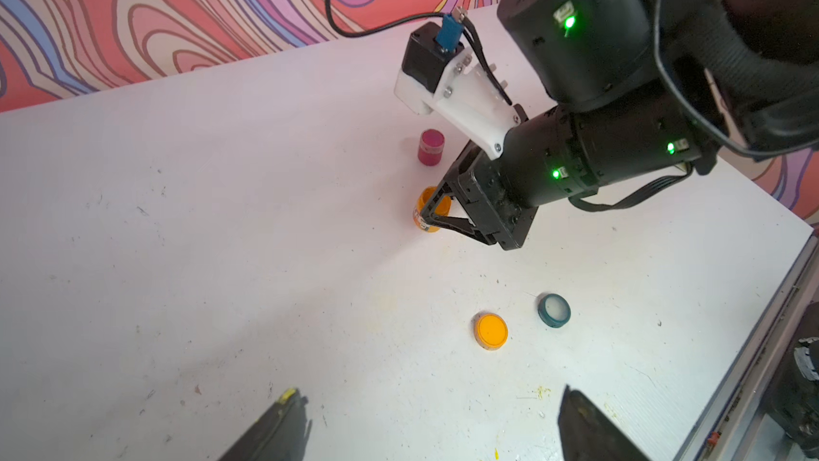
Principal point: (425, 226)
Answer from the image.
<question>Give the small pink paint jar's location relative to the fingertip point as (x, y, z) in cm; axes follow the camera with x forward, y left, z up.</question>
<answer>(33.8, -0.4, 14.0)</answer>
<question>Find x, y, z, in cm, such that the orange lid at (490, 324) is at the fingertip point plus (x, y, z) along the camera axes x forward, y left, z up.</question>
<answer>(23.9, -6.3, -4.7)</answer>
